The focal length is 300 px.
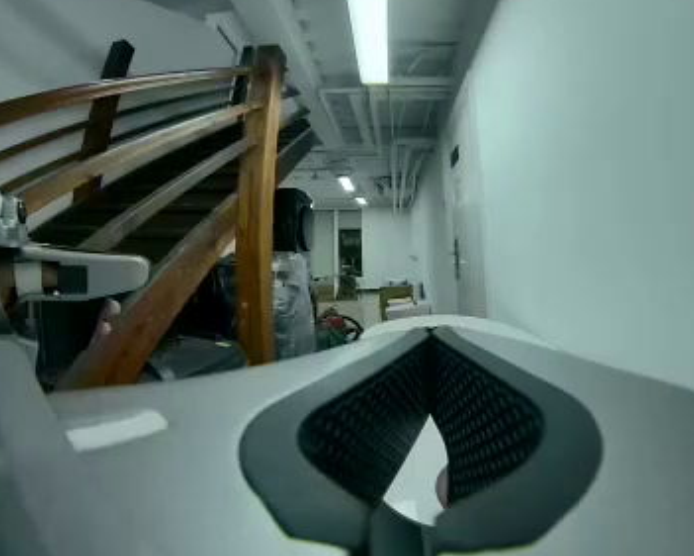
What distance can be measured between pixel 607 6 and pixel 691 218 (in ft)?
1.543

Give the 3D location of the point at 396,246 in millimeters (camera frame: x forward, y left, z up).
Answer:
(4584, -742, 469)

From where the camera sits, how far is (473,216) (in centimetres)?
157.7

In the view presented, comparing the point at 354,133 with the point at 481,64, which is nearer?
the point at 481,64

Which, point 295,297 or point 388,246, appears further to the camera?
point 388,246

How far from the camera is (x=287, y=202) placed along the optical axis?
2772 mm

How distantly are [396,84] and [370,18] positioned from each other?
70.4 cm

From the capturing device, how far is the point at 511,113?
34.30 inches

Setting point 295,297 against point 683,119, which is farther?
point 295,297

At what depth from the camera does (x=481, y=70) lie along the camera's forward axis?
1090 millimetres

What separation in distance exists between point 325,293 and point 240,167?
3.420 meters

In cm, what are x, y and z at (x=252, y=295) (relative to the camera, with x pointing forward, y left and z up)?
(158.0, 47.3, -9.7)

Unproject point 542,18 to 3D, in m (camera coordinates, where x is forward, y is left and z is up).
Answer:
(0.512, -0.528, 0.723)

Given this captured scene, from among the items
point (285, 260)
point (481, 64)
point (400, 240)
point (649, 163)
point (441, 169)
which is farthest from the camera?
point (400, 240)

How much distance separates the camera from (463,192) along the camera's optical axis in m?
1.756

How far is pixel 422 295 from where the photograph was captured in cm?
482.8

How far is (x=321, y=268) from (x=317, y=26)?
11.531 feet

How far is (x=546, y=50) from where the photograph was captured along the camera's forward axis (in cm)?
54.4

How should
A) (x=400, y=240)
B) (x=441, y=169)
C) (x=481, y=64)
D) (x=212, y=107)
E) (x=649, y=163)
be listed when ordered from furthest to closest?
(x=400, y=240), (x=212, y=107), (x=441, y=169), (x=481, y=64), (x=649, y=163)

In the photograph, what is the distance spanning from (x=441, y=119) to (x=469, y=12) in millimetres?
1118

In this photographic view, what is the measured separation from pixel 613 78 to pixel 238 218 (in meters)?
1.620

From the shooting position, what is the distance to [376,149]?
304.3 cm

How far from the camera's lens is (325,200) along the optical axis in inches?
170.93
